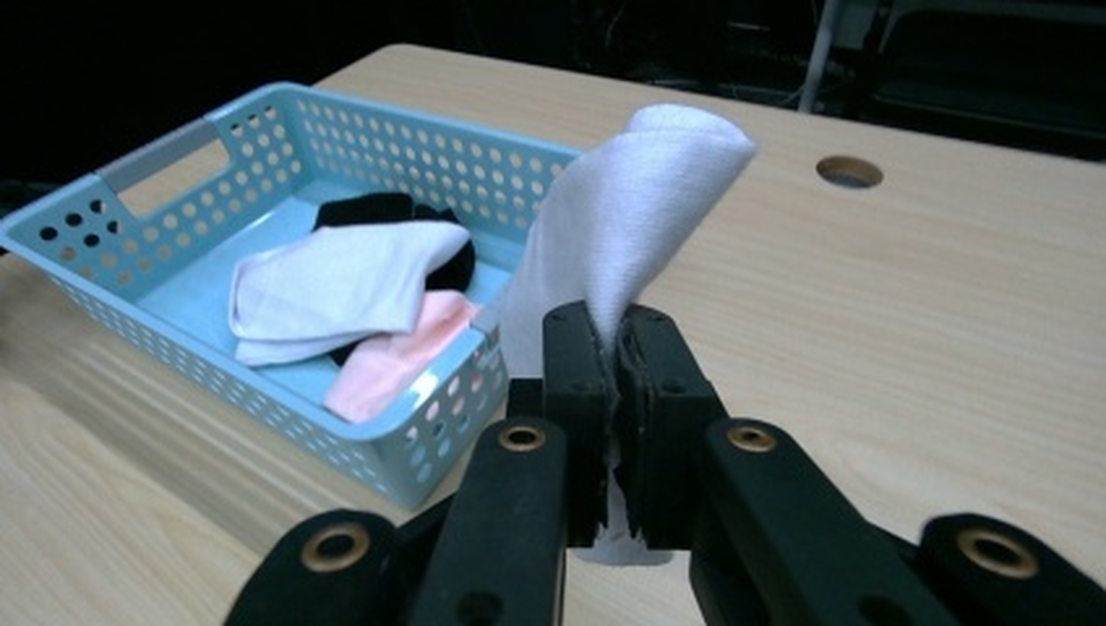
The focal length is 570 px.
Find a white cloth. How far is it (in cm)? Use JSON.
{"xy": [327, 290], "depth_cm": 33.3}
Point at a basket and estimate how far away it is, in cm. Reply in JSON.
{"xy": [319, 147], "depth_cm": 44.7}
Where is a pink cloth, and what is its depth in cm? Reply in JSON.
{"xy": [389, 358], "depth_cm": 31.1}
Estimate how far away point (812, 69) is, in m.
1.502
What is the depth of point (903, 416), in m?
0.290
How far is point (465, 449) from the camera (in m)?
0.290
